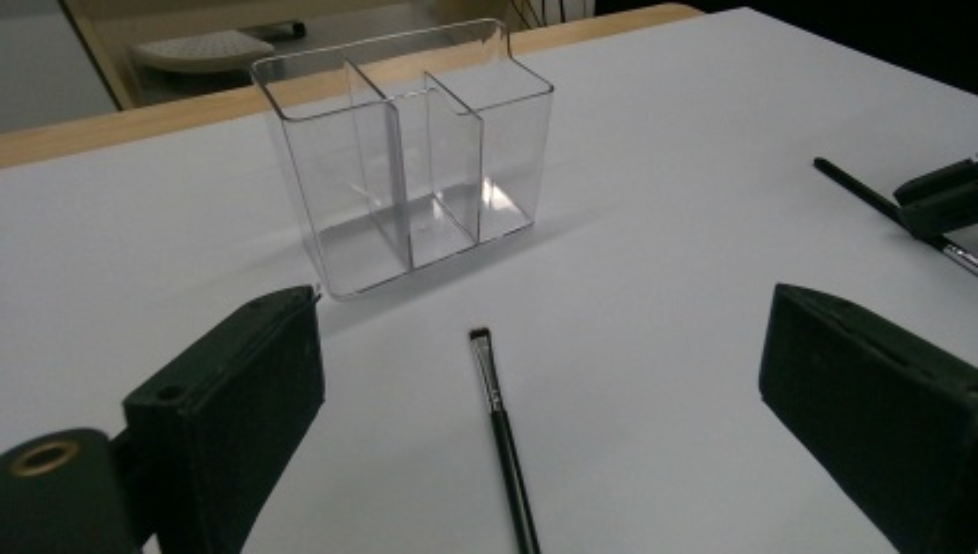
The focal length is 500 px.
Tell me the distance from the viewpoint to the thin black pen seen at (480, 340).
Approximately 239 mm.
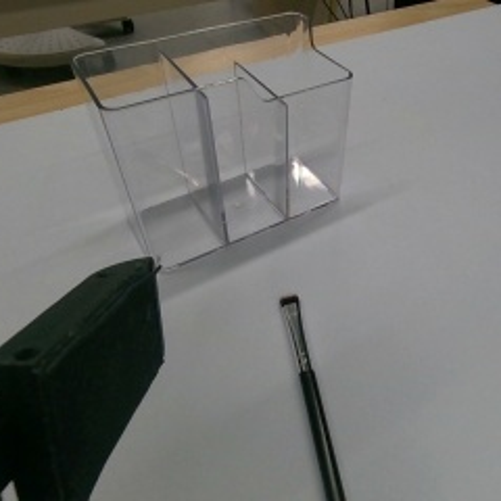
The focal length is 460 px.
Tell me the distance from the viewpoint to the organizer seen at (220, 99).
Approximately 202 mm.
